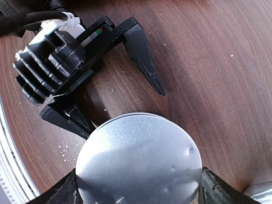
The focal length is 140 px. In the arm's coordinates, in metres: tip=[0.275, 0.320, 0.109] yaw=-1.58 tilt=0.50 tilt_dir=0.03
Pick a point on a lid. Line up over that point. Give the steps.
Lid: pixel (138, 164)
Going straight down, the gripper lands at: (140, 178)
Gap right in the picture ≈ -0.001 m
Gap up in the picture ≈ 0.015 m
Picture right, in the arm's axes = (cos(yaw), sin(yaw)) = (cos(-1.58), sin(-1.58)) = (-0.009, -1.000)
Picture up, in the arm's axes = (-sin(yaw), cos(yaw)) = (1.000, -0.009)
Move = gap right × picture right + gap up × picture up = -0.001 × (-0.009, -1.000) + 0.015 × (1.000, -0.009) = (0.015, 0.001) m
New position = tip + move = (0.275, 0.320) + (0.015, 0.001) = (0.290, 0.321) m
Distance to move = √(0.015² + 0.001²) = 0.015 m
Lined up already (within 0.02 m)? 0.015 < 0.02, so yes
